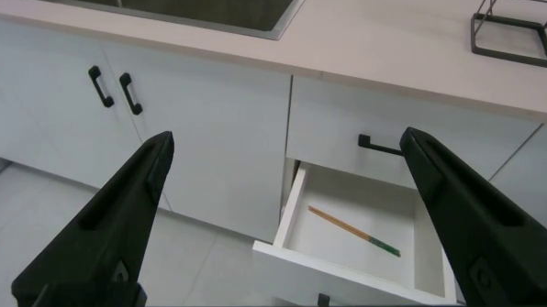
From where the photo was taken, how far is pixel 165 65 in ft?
1.883

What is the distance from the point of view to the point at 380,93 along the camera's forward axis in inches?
19.23

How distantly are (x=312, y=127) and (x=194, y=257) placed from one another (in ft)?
2.291

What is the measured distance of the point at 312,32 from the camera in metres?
0.567

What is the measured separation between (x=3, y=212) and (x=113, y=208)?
1.433 meters

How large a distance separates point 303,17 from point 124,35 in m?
0.344

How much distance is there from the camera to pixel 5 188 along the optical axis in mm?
1169

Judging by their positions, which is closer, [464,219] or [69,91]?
[464,219]

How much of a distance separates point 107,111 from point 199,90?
0.982 ft

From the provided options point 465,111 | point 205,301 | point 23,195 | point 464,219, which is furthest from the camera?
point 23,195

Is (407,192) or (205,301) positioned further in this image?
(205,301)

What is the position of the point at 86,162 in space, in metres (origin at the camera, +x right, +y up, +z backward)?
(-0.605, -0.030, -0.954)

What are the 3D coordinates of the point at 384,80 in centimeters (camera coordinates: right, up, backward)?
(16.7, 11.1, -46.1)

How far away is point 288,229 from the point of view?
615 mm

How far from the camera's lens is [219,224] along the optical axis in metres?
0.976

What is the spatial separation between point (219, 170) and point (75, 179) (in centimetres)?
65.7

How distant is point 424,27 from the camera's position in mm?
602

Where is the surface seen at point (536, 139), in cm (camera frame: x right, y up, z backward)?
(40.6, 2.1, -47.0)

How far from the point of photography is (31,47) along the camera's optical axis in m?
0.655

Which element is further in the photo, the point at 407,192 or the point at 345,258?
the point at 407,192

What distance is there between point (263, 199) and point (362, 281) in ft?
1.183

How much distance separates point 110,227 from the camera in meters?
0.078

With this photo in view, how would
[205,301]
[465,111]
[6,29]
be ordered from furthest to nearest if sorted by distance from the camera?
[205,301], [6,29], [465,111]
